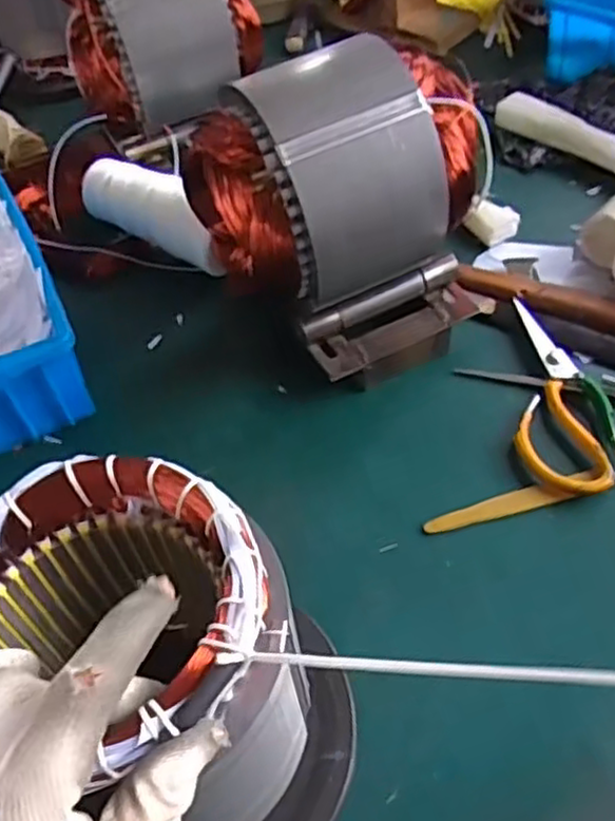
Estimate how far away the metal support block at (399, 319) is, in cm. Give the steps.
Endpoints: (321, 373), (482, 300)
True span ≈ 13.7 cm
Span in pixels = √((482 - 321)² + (373 - 300)²) = 177 px
Focal length ≈ 740 px
Depth = focal length × true span / span in pixels = 740 × 13.7 / 177 = 57.3 cm
